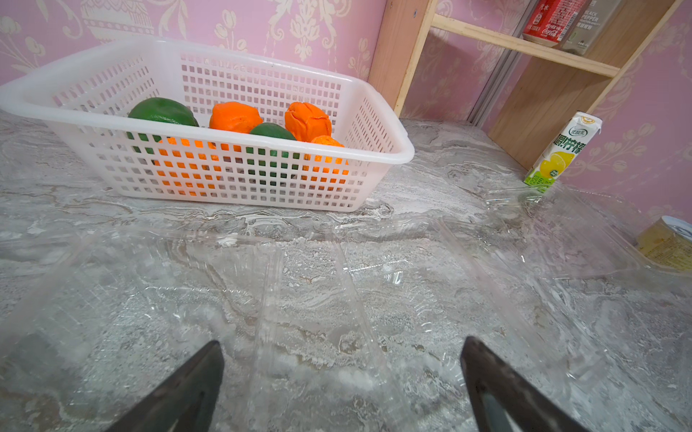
Is the green fruit at (164, 110) still farther away than 45 cm along the line the tool tip is pointing? True or false?
false
In the wrist cam view, is the white basket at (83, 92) up or down from where the gripper points, and by how much? Tell me briefly.
Move 8 cm up.
wrist view, fingers at the bright orange at (308, 123), up or down? Answer in a sentence.
Shift up, then it points at the bright orange at (308, 123).
Determine the lateral and vertical displacement of the end effector required to align it with the green fruit at (164, 110) in the gripper frame. Tell me briefly.
That's 20 cm to the left and 6 cm up.
Relative to my fingertips, how far to the side is the bright orange at (308, 123)? Tell me briefly.
5 cm to the left or so.
How far must the end effector move forward until its tips are level with the white basket? Tell me briefly.
That'd be 20 cm.
Checking alignment with the white basket: does the arm go left or right? Tell me briefly.
Left, judging by the image.
